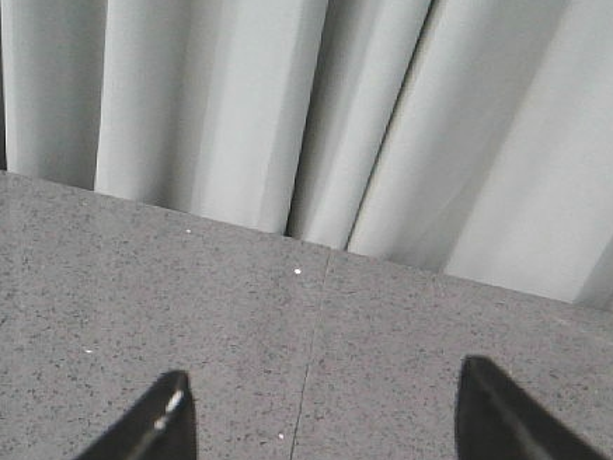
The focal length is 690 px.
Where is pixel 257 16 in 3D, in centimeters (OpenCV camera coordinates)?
(-4.0, -17.4, 56.4)

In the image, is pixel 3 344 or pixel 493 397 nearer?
pixel 493 397

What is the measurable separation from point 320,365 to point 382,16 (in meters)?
0.28

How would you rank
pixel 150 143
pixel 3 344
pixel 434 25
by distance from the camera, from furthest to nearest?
pixel 150 143 > pixel 434 25 > pixel 3 344

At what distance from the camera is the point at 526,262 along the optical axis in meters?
0.67

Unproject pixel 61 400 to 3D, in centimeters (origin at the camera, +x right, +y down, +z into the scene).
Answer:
(-15.9, 11.1, 45.6)

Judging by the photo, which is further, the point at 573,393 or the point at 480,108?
the point at 480,108

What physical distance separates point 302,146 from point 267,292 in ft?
0.47

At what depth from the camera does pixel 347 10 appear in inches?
22.70

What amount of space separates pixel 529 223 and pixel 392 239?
0.433 ft

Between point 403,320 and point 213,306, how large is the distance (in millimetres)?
163

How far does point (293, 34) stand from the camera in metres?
0.55

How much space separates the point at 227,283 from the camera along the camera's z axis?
0.59 metres

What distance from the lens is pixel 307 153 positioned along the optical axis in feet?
2.10

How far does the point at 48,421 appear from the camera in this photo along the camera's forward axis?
44.2 centimetres

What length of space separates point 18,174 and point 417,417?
429 mm

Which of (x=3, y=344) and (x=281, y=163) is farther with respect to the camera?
(x=281, y=163)

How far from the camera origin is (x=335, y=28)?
58.6 centimetres

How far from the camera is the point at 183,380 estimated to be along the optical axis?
0.11 m

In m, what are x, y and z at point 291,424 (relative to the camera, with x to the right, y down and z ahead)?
(-0.011, 0.133, 0.477)

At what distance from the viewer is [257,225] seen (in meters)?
0.66

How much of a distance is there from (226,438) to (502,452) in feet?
1.28

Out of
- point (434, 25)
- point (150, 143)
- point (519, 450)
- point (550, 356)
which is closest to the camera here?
point (519, 450)
